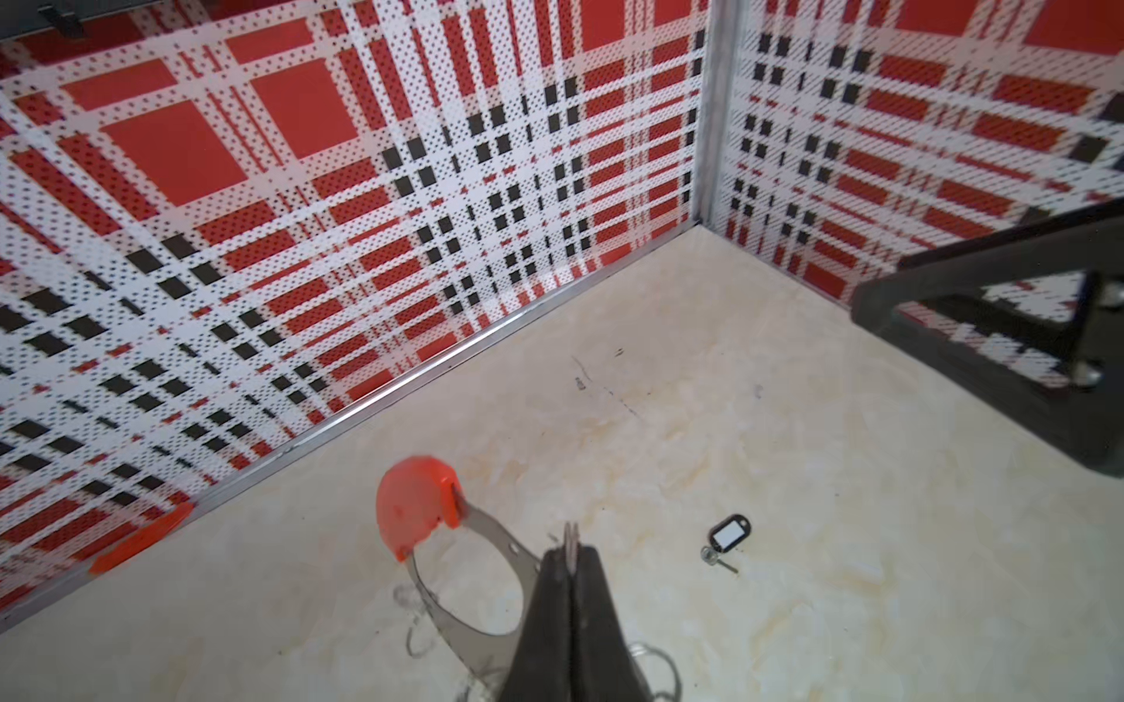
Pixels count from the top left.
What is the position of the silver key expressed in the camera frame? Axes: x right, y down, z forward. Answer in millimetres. [144, 202, 402]
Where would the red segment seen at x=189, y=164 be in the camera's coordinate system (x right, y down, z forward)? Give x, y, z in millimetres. [-356, -159, 368]
